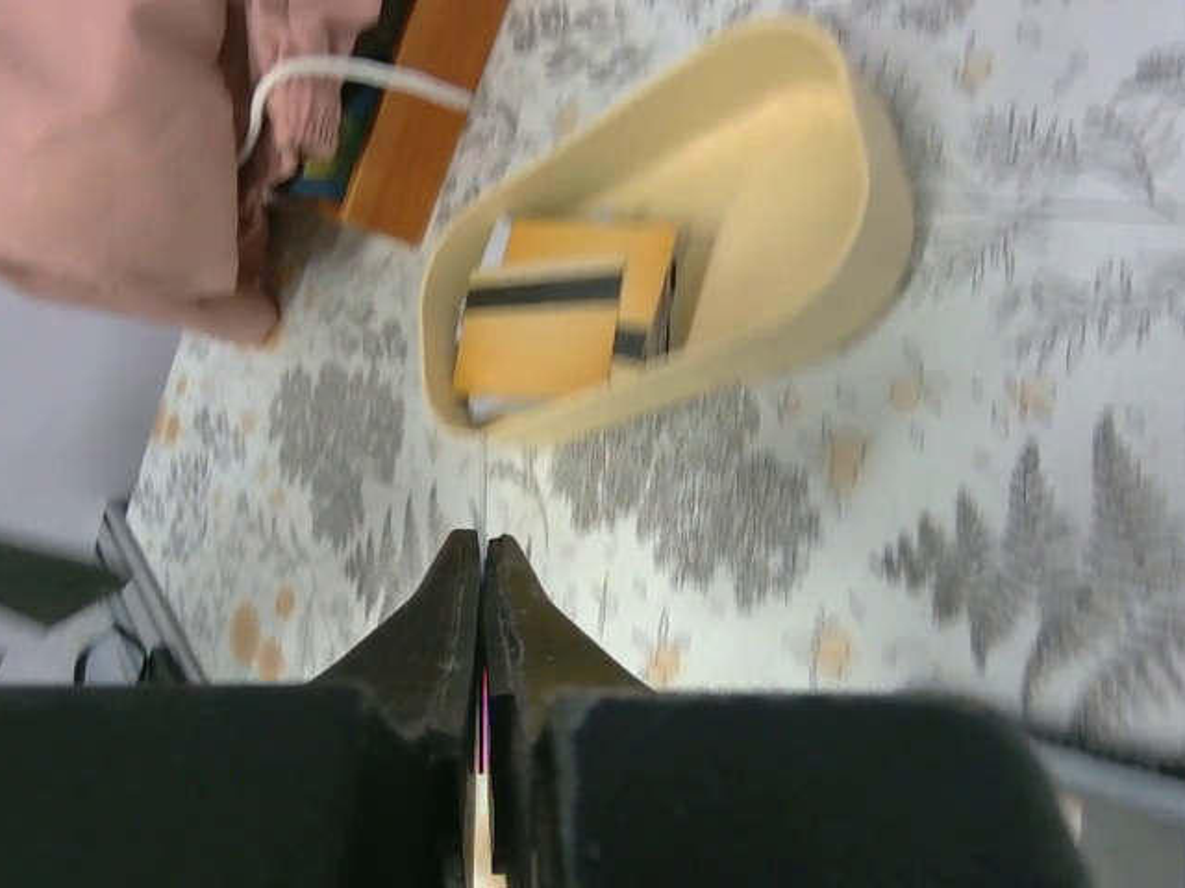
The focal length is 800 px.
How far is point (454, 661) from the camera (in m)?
0.086
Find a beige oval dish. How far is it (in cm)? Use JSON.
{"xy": [745, 152], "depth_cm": 28.0}
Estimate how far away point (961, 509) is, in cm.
22.0
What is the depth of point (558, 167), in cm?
30.4
